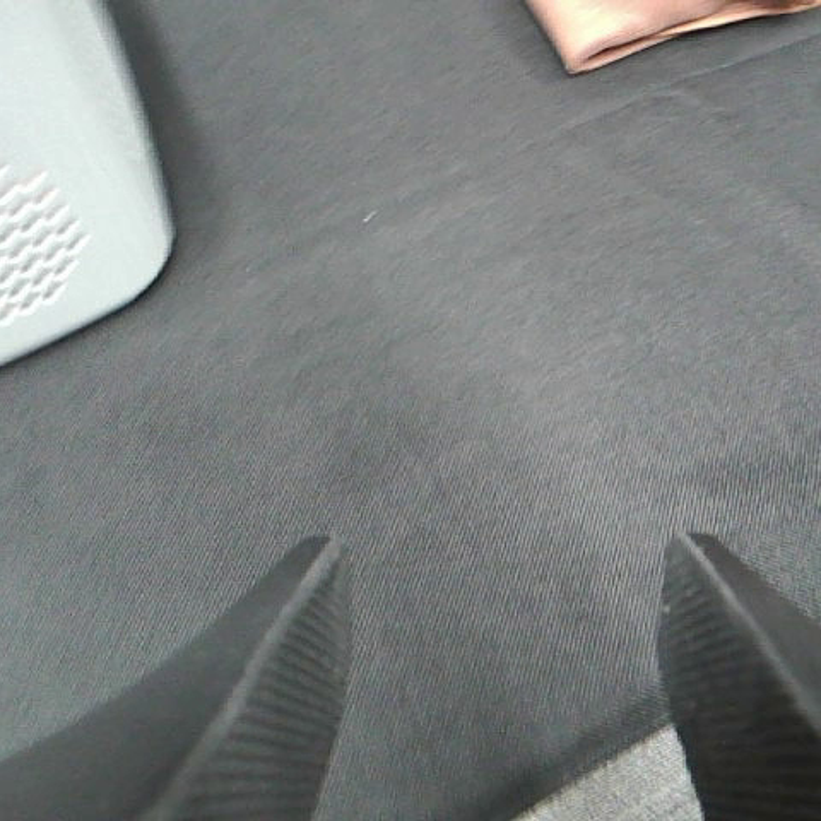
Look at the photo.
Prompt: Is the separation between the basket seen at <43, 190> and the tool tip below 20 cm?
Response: No

